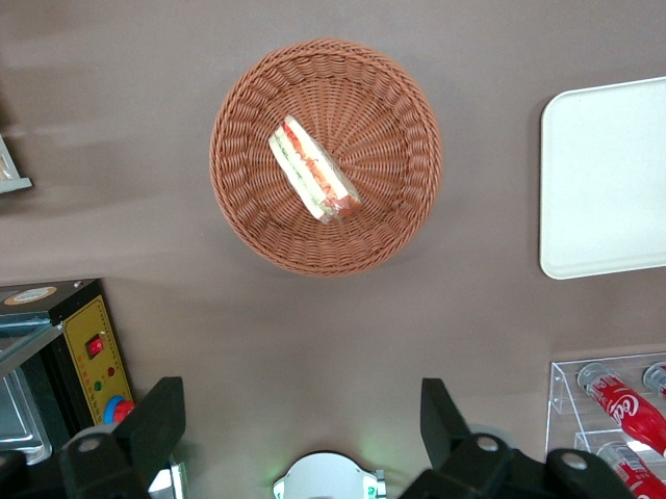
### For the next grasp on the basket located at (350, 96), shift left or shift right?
right

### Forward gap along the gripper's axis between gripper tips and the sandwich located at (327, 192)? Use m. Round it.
0.30

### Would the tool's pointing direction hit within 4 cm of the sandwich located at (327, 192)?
No

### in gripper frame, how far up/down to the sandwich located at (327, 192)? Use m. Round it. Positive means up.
0.07

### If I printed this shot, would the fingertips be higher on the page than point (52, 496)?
Yes

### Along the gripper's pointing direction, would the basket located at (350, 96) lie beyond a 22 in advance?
No

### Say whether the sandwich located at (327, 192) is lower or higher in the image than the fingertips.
Higher

